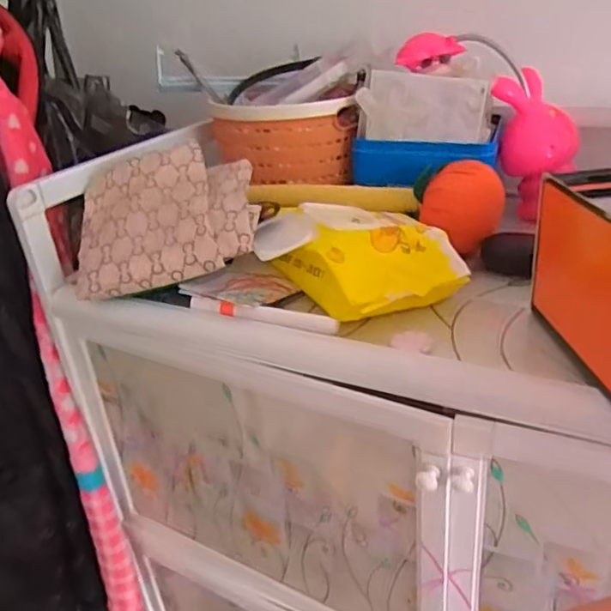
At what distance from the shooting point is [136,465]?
59.2 cm

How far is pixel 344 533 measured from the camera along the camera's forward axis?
464 mm

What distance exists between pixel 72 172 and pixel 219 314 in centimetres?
19.0

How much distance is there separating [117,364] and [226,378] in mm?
132

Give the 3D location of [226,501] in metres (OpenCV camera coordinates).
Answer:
(-0.071, 0.178, 0.537)

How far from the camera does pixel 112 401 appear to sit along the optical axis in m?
0.561

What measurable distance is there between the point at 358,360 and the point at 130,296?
0.206 metres

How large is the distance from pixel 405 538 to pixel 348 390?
118 millimetres

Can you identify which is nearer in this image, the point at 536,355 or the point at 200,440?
the point at 536,355

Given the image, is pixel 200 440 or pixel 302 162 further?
pixel 302 162

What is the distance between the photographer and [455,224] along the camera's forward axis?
48.5 cm

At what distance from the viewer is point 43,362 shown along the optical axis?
55.6cm

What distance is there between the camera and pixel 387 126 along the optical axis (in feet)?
1.866

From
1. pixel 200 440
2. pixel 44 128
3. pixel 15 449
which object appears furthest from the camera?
pixel 44 128

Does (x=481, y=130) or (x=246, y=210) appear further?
(x=481, y=130)

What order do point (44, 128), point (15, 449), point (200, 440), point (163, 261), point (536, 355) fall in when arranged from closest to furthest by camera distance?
point (536, 355)
point (163, 261)
point (200, 440)
point (15, 449)
point (44, 128)

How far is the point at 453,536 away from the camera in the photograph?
1.338ft

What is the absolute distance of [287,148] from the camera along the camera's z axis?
587 mm

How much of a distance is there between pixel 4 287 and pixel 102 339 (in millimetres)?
103

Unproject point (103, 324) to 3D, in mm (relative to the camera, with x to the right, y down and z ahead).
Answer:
(-176, 17, 516)

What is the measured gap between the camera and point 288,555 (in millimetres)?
520

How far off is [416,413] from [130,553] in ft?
1.305

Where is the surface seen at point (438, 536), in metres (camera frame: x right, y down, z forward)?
(0.091, 0.159, 0.405)
